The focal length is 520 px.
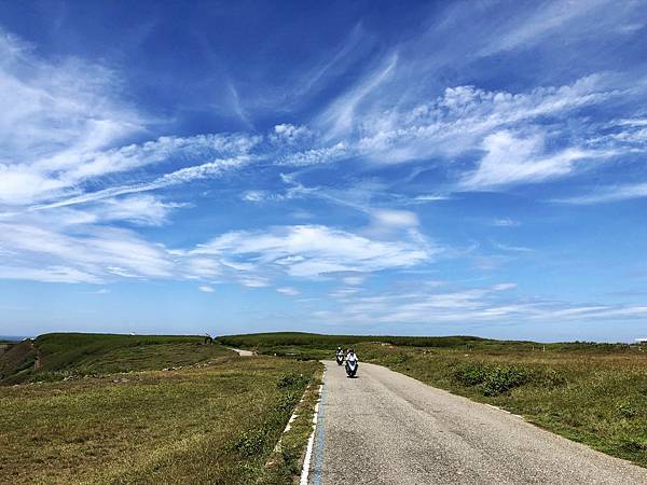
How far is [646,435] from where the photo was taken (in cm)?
1438

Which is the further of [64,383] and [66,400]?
[64,383]

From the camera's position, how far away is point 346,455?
12.3 m

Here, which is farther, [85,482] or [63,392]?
[63,392]

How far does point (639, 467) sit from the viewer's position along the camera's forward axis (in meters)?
11.3

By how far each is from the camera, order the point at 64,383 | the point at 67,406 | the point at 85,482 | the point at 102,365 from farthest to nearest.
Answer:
the point at 102,365 → the point at 64,383 → the point at 67,406 → the point at 85,482

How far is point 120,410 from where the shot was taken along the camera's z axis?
24.4 metres

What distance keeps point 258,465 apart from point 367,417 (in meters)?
7.65

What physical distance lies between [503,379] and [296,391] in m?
11.0

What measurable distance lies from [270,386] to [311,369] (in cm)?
1637

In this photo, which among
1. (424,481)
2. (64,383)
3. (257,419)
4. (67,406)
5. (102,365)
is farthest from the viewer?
(102,365)

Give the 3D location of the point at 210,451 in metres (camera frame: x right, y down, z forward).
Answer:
(-2.98, 5.51, 13.66)

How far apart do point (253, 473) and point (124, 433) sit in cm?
1058

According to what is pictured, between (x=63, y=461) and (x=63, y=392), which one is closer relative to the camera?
(x=63, y=461)

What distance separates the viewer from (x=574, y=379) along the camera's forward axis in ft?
85.1

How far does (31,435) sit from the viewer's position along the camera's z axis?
18484 millimetres

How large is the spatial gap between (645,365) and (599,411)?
17.4 meters

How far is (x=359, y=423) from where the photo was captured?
17.2 m

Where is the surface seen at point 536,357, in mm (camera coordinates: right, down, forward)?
(23464, 12653, 57000)

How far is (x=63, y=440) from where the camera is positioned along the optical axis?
58.9 ft

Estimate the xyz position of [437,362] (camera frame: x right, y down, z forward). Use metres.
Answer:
(9.96, 10.53, 45.31)

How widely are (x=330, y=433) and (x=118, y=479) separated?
5825 mm

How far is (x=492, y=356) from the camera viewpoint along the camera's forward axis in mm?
61844
